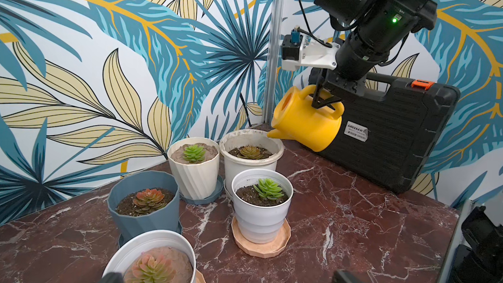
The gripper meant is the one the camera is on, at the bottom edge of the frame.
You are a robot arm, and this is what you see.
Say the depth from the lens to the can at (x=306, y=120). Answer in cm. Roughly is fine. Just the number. 45
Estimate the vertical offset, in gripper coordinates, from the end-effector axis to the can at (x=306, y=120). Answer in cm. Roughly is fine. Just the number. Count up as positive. -6
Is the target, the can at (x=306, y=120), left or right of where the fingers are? right
